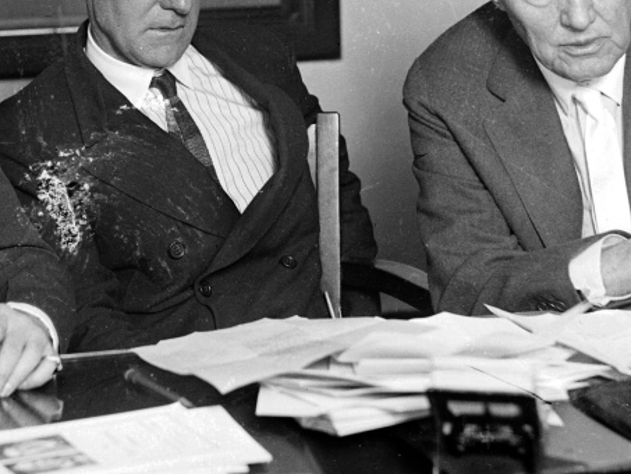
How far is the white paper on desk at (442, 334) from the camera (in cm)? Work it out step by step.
Edges: (349, 346), (550, 341)
Real size: about 23.1 cm
Size in pixels = sqrt((550 - 349)^2 + (346 - 341)^2) = 201 px
Focal length: about 1230 px
Depth = focal length * real size / size in pixels = 1230 * 23.1 / 201 = 141.4 cm
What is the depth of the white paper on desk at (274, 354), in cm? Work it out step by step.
Edges: (157, 368), (388, 321)
Real size: about 27.8 cm
Size in pixels = sqrt((388 - 157)^2 + (368 - 321)^2) = 236 px
Depth = focal length * real size / size in pixels = 1230 * 27.8 / 236 = 144.9 cm
